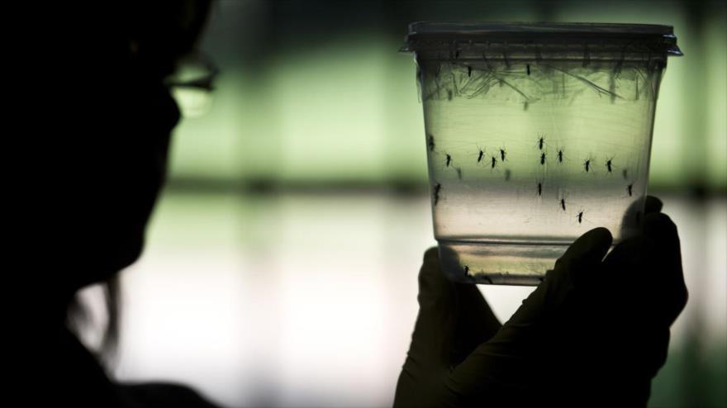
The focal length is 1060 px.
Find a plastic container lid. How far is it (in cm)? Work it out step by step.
Position in the image: (544, 36)
Opposite edges: (408, 36), (676, 39)
Size in the image = √((676 - 408)² + (39 - 36)²) = 268 px
True size ≈ 11.3 cm
Distance from the camera = focal length × true size / size in the image = 1060 × 11.3 / 268 = 44.7 cm
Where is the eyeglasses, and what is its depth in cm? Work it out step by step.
Position in the image: (193, 84)
Opposite edges: (189, 116), (198, 51)
Size in the image = √((198 - 189)² + (116 - 51)²) = 66 px
True size ≈ 3.7 cm
Distance from the camera = focal length × true size / size in the image = 1060 × 3.7 / 66 = 59.4 cm
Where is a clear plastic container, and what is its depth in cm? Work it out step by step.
Position in the image: (534, 139)
Opposite edges: (452, 277), (601, 25)
Size in the image = √((601 - 452)² + (277 - 25)²) = 293 px
True size ≈ 12.7 cm
Distance from the camera = focal length × true size / size in the image = 1060 × 12.7 / 293 = 45.9 cm
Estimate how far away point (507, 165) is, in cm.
45.9
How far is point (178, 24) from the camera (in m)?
0.534
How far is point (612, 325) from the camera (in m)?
0.487
